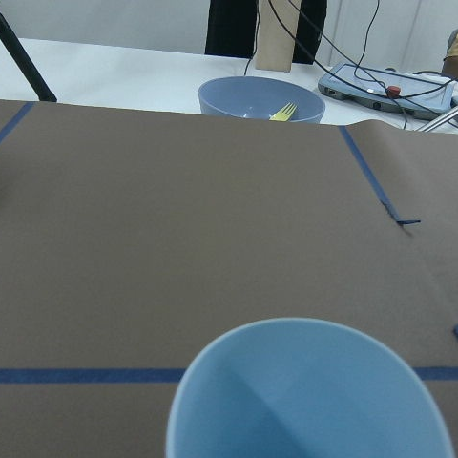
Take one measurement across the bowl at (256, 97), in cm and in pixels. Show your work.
True size: about 19.6 cm
Opposite edges: (198, 93), (324, 103)
Apparent size = sqrt((324 - 198)^2 + (103 - 93)^2) = 126 px
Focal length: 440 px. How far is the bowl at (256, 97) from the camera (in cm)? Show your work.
Depth = focal length * true size / apparent size = 440 * 19.6 / 126 = 68.4 cm
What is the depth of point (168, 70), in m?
1.035
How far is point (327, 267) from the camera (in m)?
0.357
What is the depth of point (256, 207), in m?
0.415
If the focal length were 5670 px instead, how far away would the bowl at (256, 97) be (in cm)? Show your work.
Depth = focal length * true size / apparent size = 5670 * 19.6 / 126 = 882.0 cm
